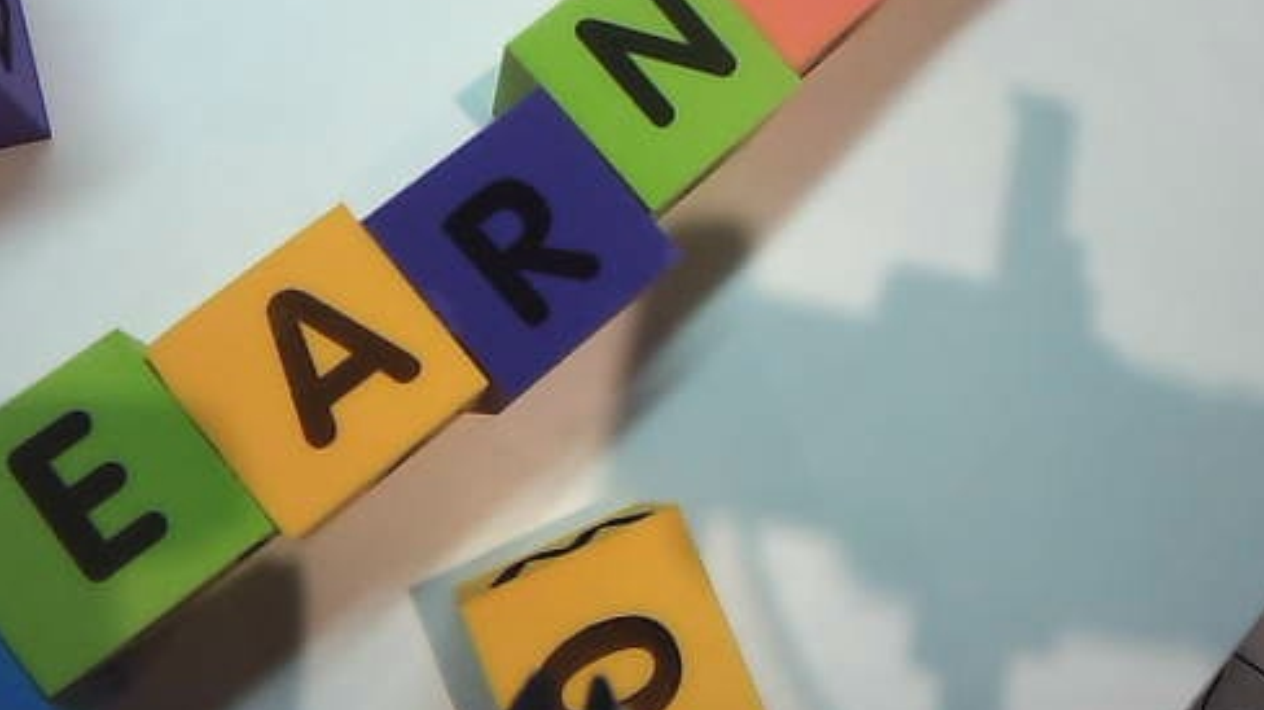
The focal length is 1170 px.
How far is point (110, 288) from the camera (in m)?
0.285
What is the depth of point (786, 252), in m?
0.320
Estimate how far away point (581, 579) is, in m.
0.246
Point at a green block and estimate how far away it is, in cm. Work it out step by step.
Pixel: (79, 509)
Edge pixels: (6, 404), (159, 616)
Size in pixels = sqrt((159 - 6)^2 + (616 - 404)^2) = 261 px
Physical size: about 5.0 cm
Depth = focal length * physical size / size in pixels = 1170 * 5.0 / 261 = 22.4 cm
